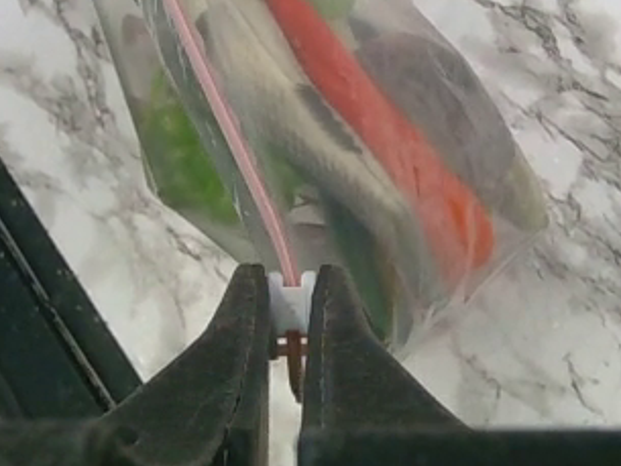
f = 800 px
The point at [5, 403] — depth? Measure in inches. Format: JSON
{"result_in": 19.7}
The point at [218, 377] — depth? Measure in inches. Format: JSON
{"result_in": 3.7}
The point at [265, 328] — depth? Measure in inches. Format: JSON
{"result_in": 4.4}
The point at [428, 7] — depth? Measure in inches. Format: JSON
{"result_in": 18.1}
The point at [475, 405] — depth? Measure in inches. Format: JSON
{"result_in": 16.5}
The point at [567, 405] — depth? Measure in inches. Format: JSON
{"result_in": 16.0}
